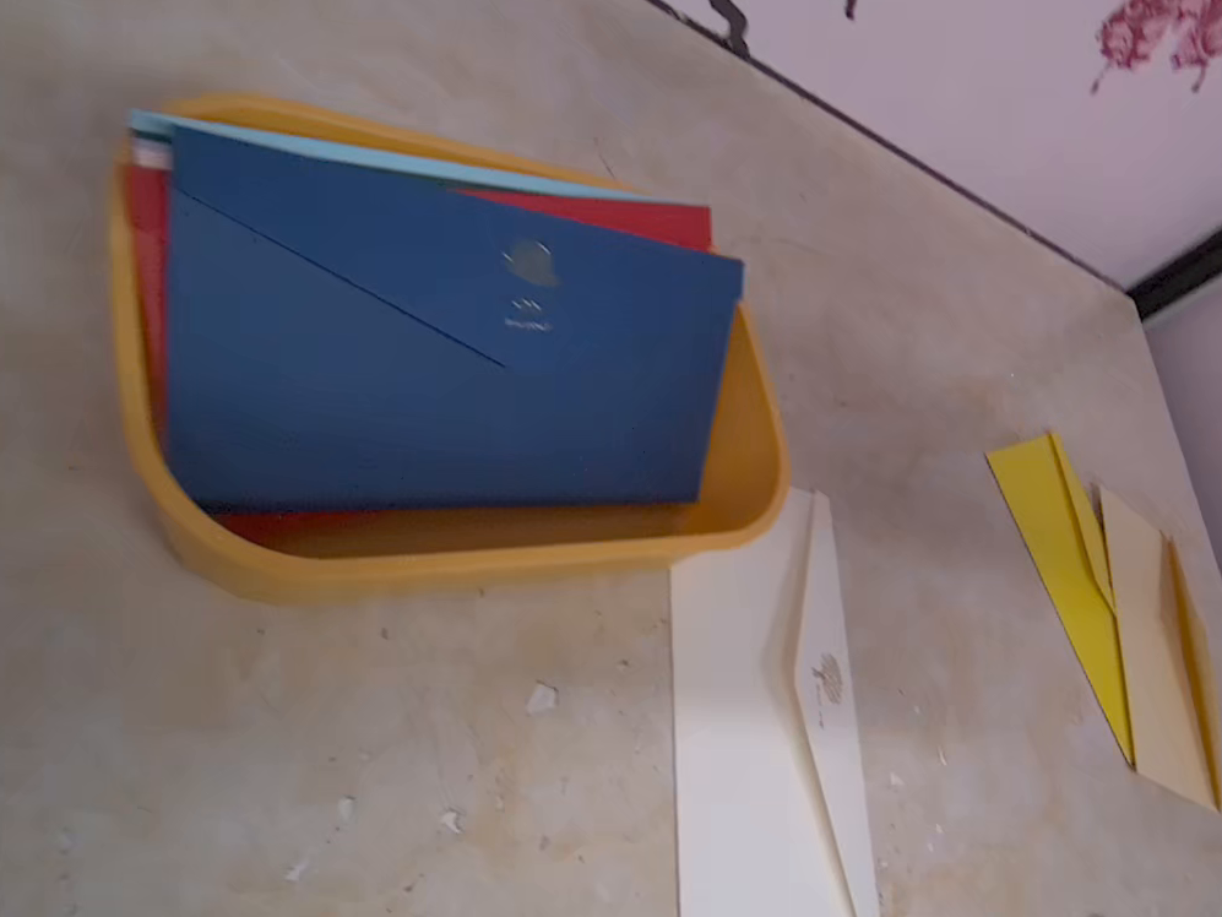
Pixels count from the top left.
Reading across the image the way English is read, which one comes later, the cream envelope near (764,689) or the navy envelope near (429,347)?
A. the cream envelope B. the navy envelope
A
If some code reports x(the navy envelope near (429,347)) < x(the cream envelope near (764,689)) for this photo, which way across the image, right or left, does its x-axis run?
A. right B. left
A
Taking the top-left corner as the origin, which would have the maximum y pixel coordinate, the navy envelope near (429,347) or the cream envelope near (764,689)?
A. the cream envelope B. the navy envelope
A
